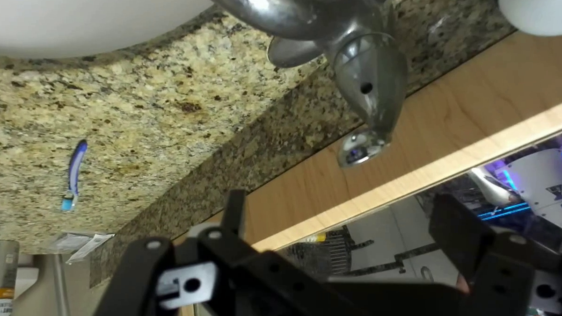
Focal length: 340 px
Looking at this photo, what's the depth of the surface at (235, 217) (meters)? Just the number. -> 0.128
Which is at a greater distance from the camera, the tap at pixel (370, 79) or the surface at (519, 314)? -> tap at pixel (370, 79)
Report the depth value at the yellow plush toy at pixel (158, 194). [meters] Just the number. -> Yellow plush toy not found.
